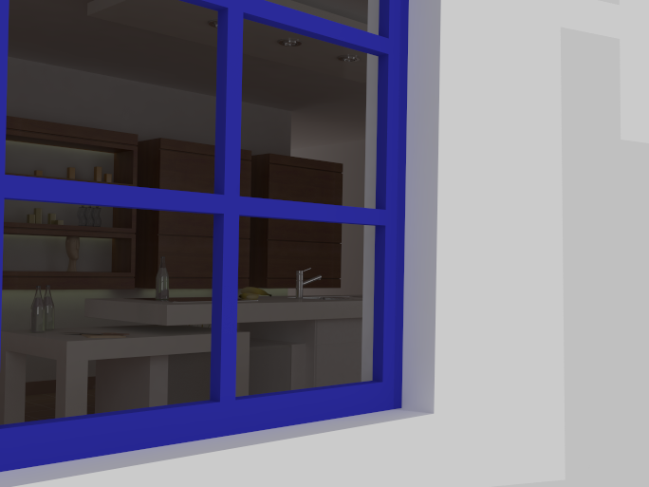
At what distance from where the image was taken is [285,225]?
765 cm

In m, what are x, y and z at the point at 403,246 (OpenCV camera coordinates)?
(0.16, 0.01, 1.68)

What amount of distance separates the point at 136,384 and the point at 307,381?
102 cm

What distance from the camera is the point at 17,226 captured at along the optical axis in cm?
602

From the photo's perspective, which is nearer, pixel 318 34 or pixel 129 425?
pixel 129 425

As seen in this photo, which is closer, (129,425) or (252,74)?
(129,425)

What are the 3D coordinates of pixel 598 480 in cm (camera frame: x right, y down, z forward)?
(68, 59, 203)

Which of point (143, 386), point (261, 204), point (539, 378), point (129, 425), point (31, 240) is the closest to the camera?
point (129, 425)

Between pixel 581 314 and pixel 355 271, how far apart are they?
7918 millimetres

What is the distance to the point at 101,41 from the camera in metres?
5.84

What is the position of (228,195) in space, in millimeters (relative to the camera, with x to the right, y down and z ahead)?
(-157, -79, 1392)

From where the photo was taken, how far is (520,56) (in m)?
1.82

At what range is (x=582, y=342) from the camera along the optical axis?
1984mm

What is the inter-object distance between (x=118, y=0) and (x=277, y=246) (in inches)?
134

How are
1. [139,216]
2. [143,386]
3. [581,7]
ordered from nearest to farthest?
[581,7], [143,386], [139,216]

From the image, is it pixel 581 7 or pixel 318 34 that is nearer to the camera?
pixel 318 34

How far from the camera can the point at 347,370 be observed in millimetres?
4942

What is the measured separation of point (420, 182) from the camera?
1656 millimetres

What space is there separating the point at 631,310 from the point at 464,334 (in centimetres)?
71

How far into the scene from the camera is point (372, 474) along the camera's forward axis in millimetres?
1495

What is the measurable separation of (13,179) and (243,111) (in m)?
6.75

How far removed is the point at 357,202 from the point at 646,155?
771cm

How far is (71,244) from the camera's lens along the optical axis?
6407mm
